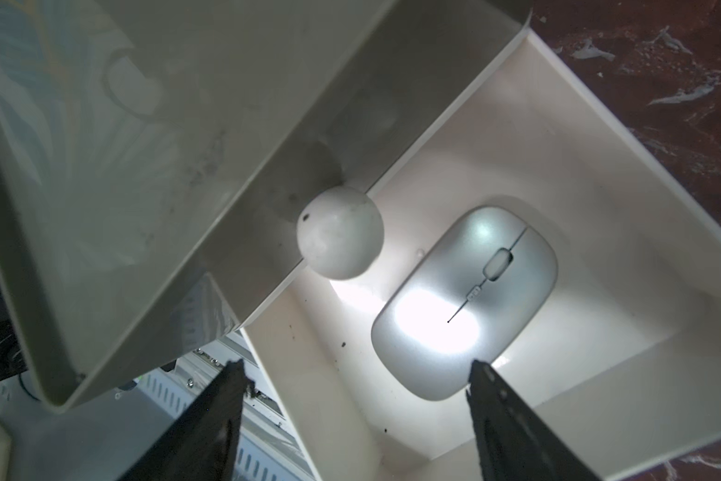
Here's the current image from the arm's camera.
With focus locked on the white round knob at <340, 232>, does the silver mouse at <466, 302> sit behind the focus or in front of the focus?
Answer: behind the focus
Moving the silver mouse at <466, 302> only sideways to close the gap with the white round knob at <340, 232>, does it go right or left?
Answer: left
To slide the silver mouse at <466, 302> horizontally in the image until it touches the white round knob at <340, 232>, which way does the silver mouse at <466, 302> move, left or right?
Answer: left
